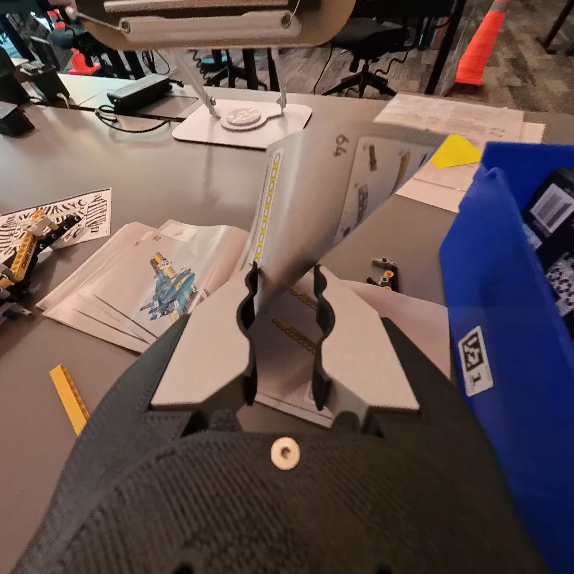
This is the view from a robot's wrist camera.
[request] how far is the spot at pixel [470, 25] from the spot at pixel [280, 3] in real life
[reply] 490.4 cm
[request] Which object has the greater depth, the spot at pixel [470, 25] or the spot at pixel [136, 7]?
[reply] The spot at pixel [470, 25]
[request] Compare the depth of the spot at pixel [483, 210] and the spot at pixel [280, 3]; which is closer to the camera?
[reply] The spot at pixel [483, 210]
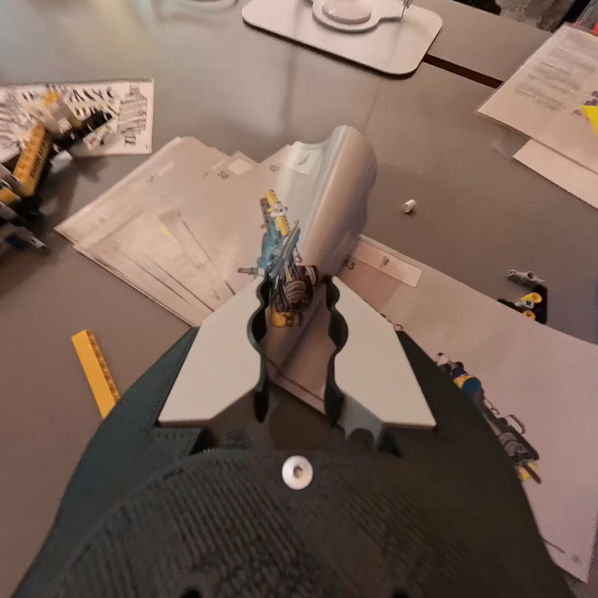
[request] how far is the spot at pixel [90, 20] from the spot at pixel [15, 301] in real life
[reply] 35.1 cm
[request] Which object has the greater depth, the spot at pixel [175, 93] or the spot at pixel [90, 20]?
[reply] The spot at pixel [90, 20]
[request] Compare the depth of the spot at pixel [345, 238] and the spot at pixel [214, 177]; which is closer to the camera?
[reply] The spot at pixel [345, 238]
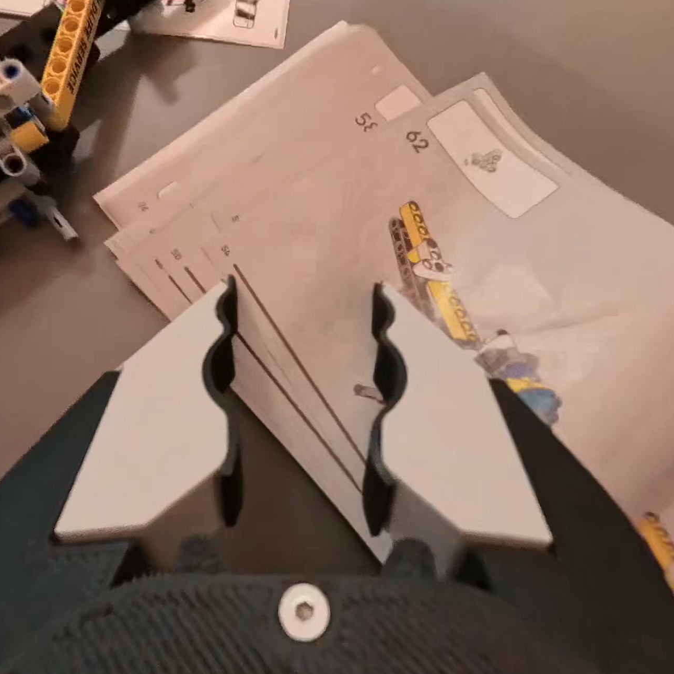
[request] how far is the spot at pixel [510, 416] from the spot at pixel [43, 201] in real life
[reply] 16.5 cm
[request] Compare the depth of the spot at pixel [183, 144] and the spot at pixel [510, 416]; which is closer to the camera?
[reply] The spot at pixel [510, 416]
